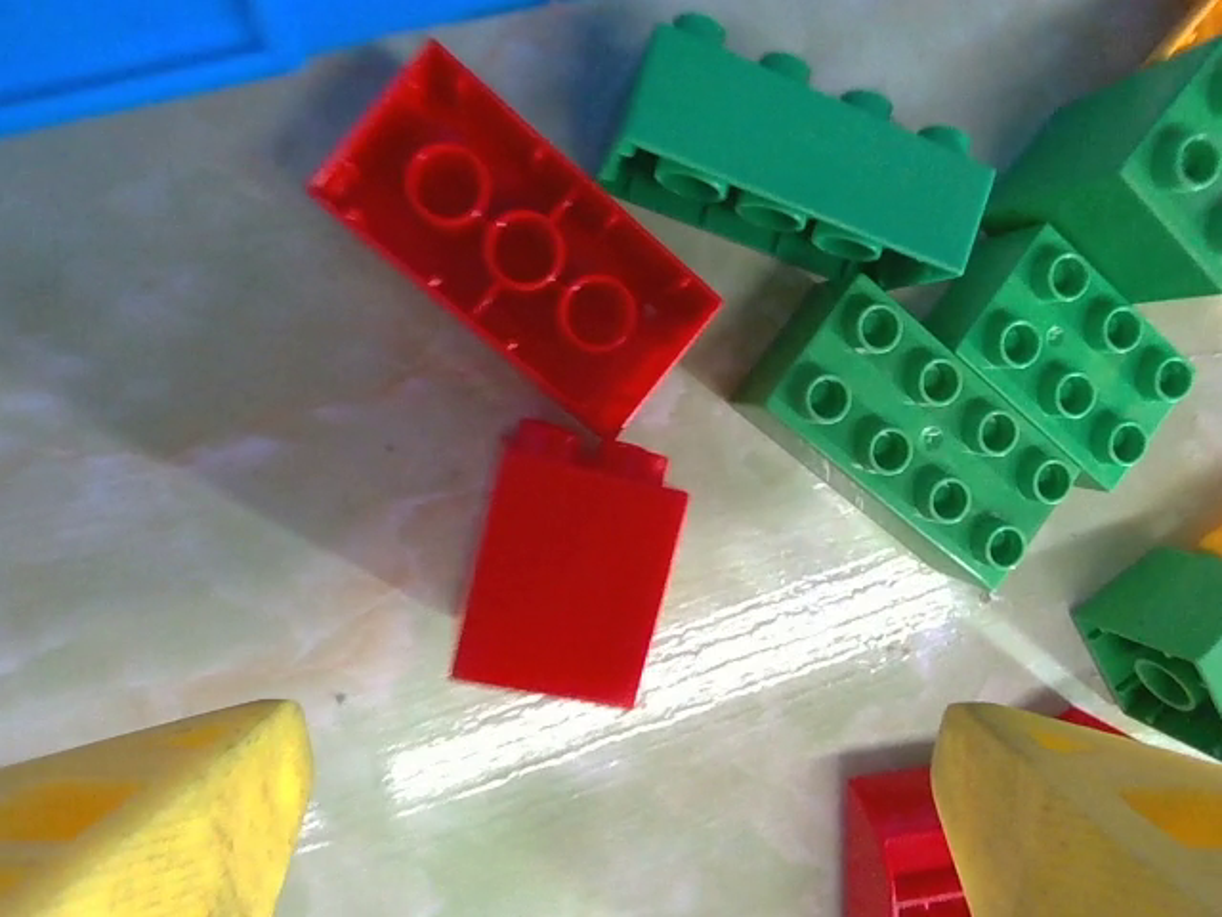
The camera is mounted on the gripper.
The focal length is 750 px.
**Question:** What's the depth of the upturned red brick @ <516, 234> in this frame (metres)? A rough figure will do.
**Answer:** 0.13

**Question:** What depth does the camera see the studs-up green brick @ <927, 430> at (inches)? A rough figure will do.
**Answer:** 6

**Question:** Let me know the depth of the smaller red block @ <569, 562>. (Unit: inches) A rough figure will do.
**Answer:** 5

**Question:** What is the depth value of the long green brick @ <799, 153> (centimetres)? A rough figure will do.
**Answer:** 12

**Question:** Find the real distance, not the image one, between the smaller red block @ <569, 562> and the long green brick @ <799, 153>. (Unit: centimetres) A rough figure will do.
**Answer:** 8

